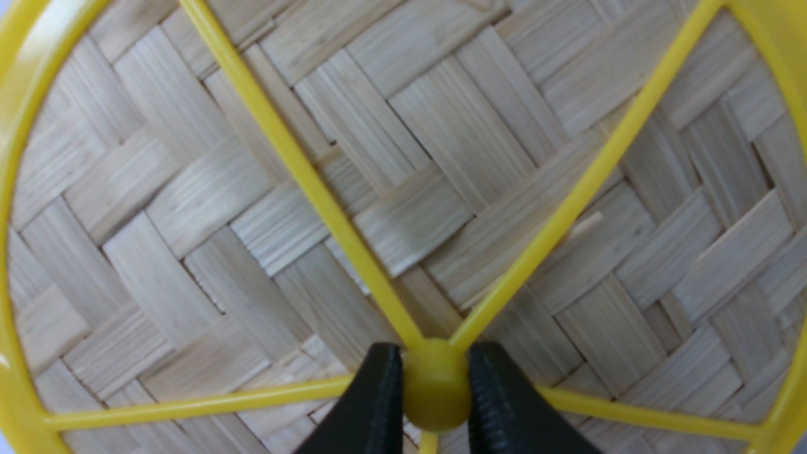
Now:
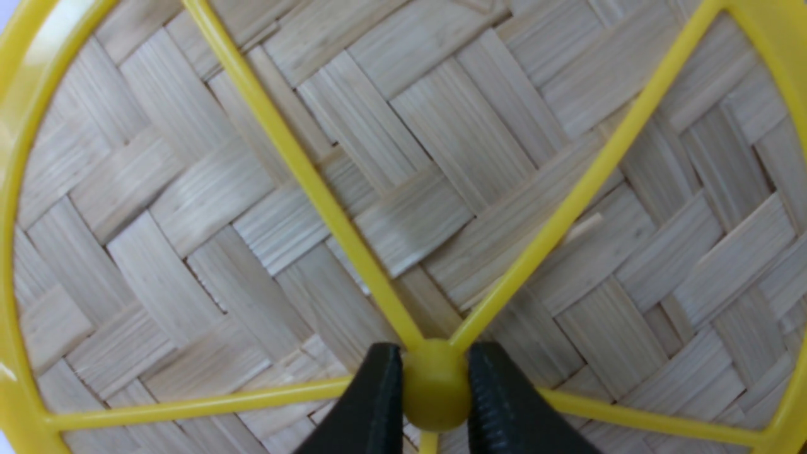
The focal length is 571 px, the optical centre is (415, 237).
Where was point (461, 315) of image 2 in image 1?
moved
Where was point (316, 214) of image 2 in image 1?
moved
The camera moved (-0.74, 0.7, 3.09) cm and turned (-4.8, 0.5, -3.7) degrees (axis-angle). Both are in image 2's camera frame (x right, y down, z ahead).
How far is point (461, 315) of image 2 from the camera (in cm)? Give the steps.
In image 1: it moved, so can't triangulate
Estimated depth: about 11.5 cm
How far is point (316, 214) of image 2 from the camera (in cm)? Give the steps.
In image 1: it moved, so can't triangulate
Estimated depth: about 11.1 cm
